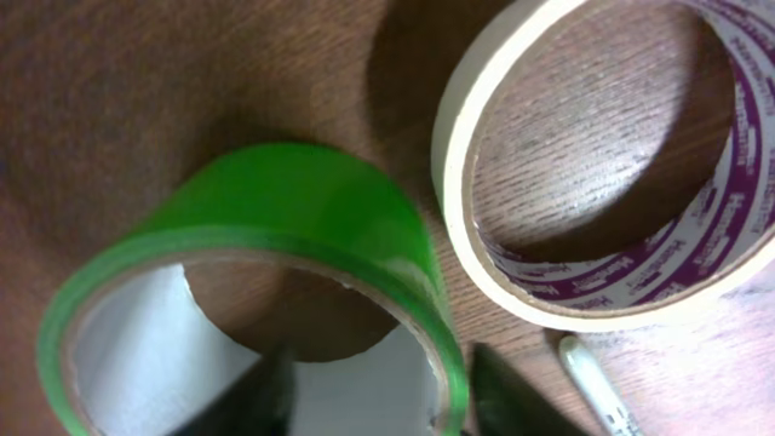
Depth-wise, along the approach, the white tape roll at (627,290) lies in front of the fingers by 2 cm.
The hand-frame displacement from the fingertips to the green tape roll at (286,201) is 2 cm left, 4 cm up and 0 cm back.
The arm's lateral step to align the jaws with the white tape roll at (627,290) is 7 cm right.
